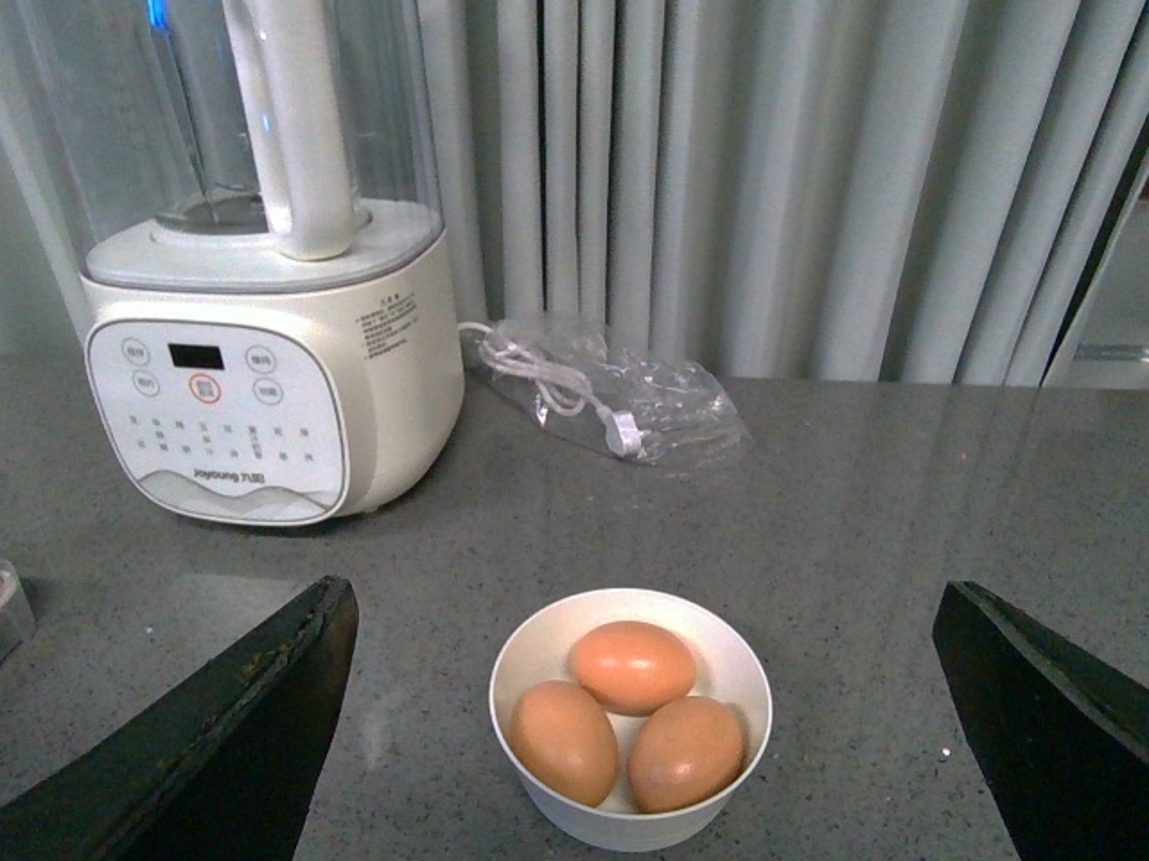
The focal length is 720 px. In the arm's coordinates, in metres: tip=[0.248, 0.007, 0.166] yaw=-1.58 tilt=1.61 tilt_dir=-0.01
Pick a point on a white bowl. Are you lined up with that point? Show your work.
White bowl: pixel (623, 829)
Going straight down, the gripper lands: below the picture
Gap right in the picture ≈ 0.004 m
Gap up in the picture ≈ 0.090 m
Picture right, in the arm's axes = (cos(yaw), sin(yaw)) = (cos(-1.58), sin(-1.58)) = (-0.009, -1.000)
Picture up, in the arm's axes = (-sin(yaw), cos(yaw)) = (1.000, -0.009)
Move = gap right * picture right + gap up * picture up = 0.004 * (-0.009, -1.000) + 0.090 * (1.000, -0.009) = (0.090, -0.005) m
Target = tip + move = (0.248, 0.007) + (0.090, -0.005) = (0.338, 0.002) m
Length of the move = sqrt(0.090^2 + (-0.005)^2) = 0.090 m
Lined up (within 0.02 m)? 0.090 >= 0.02, so no
